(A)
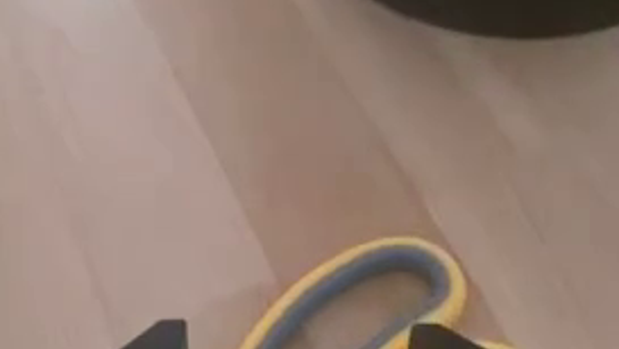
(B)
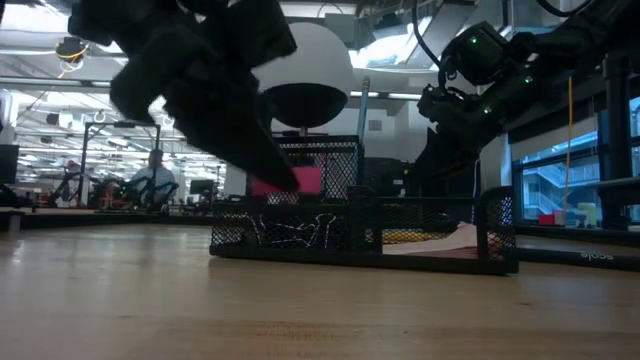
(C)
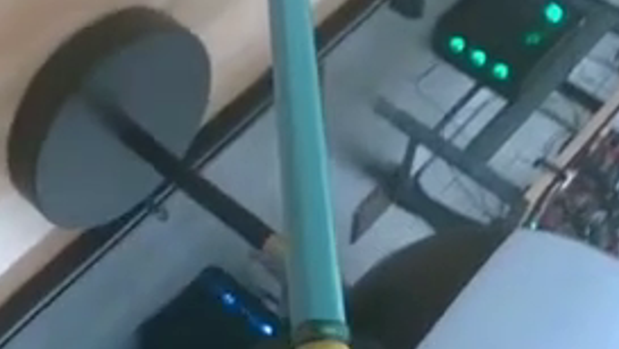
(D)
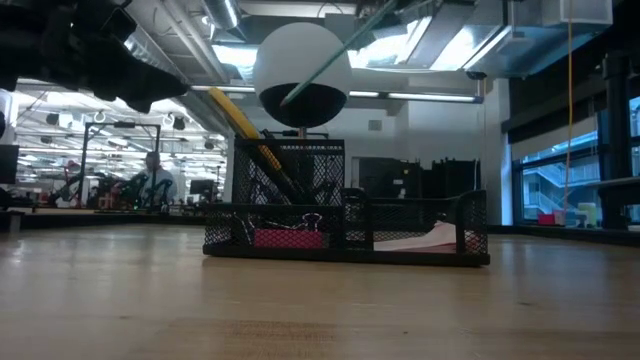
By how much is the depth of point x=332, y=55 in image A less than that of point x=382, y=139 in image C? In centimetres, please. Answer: 359.0 cm
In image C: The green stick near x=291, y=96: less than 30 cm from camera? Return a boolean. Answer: true
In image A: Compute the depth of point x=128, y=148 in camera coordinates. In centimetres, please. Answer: 22.0 cm
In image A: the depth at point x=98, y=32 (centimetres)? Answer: 24.7 cm
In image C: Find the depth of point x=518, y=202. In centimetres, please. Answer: 384.8 cm
